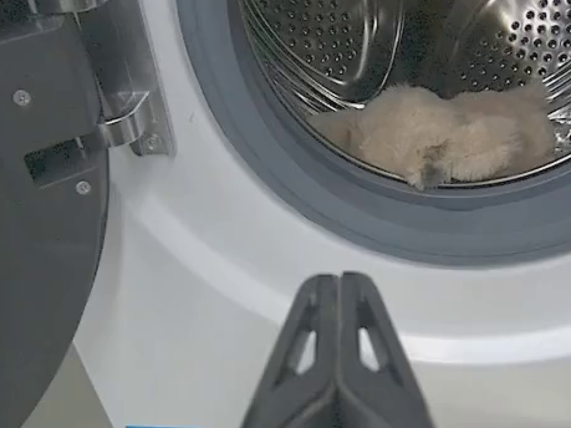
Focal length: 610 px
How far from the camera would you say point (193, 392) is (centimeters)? 51.0 centimeters
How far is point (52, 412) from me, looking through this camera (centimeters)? 76.3 centimeters
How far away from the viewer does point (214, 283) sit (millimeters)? 439 millimeters
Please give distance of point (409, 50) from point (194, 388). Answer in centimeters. 46.6 centimeters
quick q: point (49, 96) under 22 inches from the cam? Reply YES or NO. YES
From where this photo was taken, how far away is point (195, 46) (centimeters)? 36.0 centimeters
